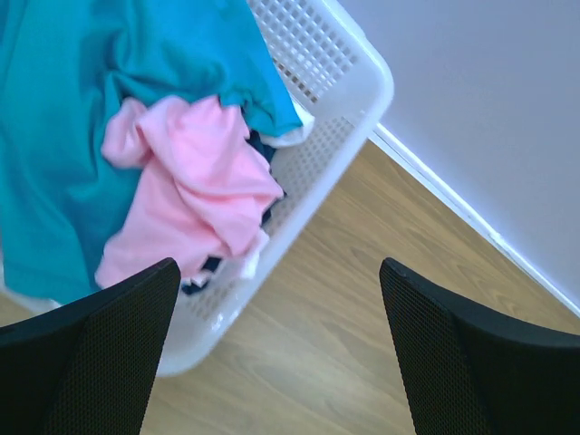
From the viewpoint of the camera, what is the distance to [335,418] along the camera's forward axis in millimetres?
392

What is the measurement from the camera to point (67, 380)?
7.7 centimetres

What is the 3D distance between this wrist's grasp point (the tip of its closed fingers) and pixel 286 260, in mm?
245

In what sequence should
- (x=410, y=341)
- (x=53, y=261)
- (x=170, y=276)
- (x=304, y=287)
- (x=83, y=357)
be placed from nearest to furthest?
(x=83, y=357), (x=410, y=341), (x=170, y=276), (x=53, y=261), (x=304, y=287)

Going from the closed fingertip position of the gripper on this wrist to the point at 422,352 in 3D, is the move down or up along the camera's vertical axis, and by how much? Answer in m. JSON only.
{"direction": "down", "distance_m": 0.019}

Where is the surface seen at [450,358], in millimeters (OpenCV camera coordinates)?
(38, 32, 83)

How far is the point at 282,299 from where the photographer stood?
1.264 ft

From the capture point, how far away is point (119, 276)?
220mm

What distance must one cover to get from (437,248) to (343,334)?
0.601 feet

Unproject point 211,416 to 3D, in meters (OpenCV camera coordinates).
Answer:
(-0.078, 0.189, 0.341)

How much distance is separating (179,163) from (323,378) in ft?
0.96

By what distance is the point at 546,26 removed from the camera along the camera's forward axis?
28.5cm

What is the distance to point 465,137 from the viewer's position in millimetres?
424

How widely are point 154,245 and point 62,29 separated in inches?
5.17

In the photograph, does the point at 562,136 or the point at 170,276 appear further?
the point at 562,136

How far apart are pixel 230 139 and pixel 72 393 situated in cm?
18.7

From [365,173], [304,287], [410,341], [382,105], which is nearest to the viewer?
[410,341]

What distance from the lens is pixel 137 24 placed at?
0.697 ft

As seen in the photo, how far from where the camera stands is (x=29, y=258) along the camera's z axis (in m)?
0.20

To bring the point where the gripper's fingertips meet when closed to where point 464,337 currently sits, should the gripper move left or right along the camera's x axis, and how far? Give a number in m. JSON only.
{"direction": "right", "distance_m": 0.044}

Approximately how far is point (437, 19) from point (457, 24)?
0.061ft

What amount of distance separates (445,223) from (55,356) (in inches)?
19.66

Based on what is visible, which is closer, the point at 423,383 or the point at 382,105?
the point at 423,383

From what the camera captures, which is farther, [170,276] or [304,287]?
[304,287]

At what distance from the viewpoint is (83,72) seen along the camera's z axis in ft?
0.64

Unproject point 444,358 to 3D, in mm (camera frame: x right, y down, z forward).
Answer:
(38, 34, 87)

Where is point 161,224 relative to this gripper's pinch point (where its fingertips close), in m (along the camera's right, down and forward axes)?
(-0.078, -0.017, 0.079)
